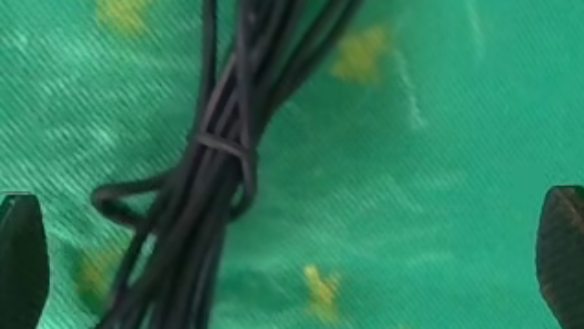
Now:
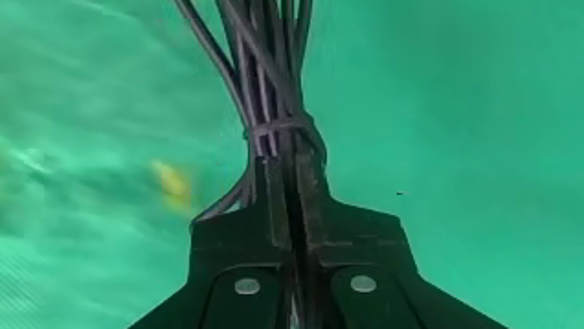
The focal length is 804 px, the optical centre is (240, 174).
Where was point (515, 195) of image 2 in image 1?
out of view
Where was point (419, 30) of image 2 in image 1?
out of view
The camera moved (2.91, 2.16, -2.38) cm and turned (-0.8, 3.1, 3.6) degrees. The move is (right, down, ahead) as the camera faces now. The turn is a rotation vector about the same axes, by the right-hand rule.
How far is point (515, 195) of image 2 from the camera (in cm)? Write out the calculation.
In image 1: out of view, so can't triangulate
Depth by eye: about 25.8 cm
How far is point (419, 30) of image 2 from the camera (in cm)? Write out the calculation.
In image 1: out of view, so can't triangulate
Depth by eye: about 23.3 cm
